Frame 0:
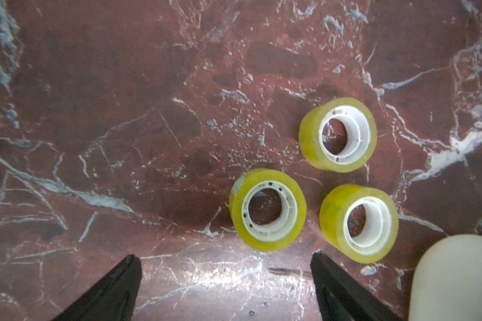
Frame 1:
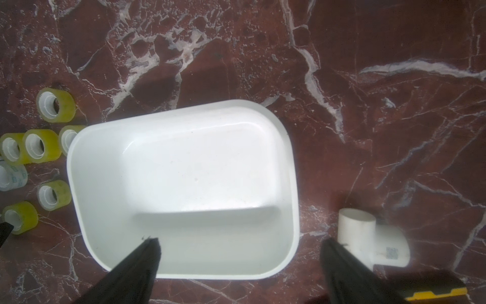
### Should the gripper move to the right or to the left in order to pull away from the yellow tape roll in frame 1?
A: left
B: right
B: right

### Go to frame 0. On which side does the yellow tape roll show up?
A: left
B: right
B: right

